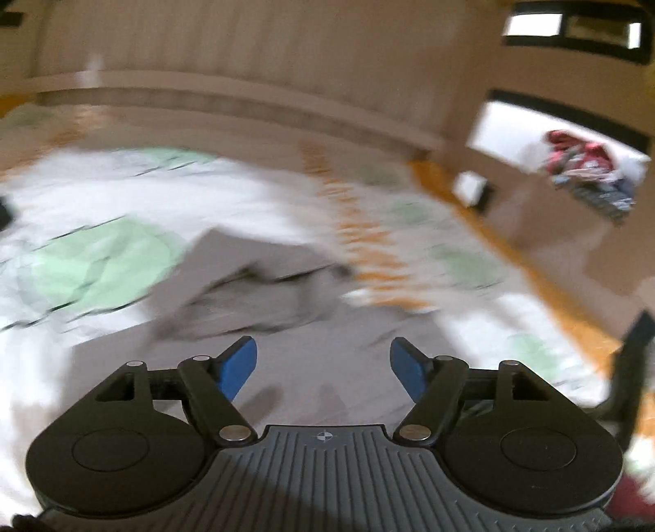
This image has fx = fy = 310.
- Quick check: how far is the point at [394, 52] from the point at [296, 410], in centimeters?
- about 121.4 cm
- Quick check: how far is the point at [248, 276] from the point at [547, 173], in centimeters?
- about 145.8 cm
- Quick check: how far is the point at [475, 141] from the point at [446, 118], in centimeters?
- about 17.8 cm
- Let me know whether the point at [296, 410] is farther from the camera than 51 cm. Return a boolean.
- false
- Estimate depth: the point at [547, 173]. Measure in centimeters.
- about 110.0 cm
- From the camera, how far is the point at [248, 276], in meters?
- about 0.352 m
